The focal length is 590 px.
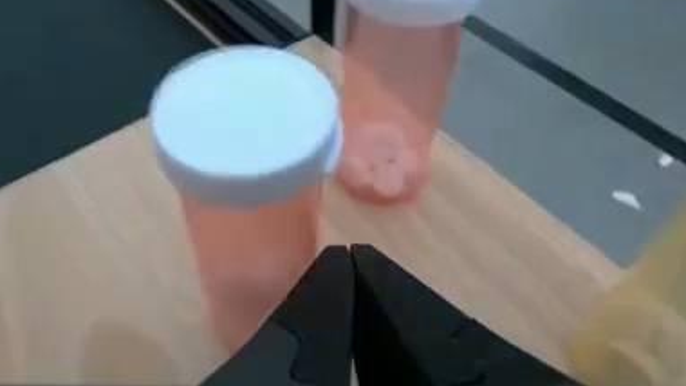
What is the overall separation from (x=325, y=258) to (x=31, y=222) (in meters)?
0.087

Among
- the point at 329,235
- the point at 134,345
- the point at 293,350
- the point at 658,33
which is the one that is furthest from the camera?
the point at 658,33

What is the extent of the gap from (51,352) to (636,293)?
116 mm

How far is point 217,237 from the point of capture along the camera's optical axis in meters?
0.091

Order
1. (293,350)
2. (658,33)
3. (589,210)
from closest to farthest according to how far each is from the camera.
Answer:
1. (293,350)
2. (589,210)
3. (658,33)

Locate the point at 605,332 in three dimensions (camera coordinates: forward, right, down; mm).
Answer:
(117, 50, 27)

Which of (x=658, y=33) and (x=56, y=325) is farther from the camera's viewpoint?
(x=658, y=33)

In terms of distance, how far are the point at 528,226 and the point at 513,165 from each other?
1.283 m

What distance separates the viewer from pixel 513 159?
1391 mm

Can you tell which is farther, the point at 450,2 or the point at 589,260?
the point at 589,260

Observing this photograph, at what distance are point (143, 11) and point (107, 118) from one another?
7.4 centimetres

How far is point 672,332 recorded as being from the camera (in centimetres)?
10.3

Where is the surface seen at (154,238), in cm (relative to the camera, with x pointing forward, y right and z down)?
(14.0, -4.7, 1.1)

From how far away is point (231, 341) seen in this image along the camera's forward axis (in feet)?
0.400

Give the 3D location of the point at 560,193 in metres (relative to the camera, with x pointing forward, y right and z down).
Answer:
(1.338, 0.476, 0.001)

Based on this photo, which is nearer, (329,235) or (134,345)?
(134,345)

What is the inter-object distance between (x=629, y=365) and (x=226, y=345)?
0.078 m

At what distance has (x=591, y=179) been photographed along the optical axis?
1.370 m

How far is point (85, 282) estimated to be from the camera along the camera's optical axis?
132 millimetres

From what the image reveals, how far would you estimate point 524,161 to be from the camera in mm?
1389

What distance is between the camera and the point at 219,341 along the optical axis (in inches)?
4.92

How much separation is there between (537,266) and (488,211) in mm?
18

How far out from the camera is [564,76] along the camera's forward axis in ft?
5.197
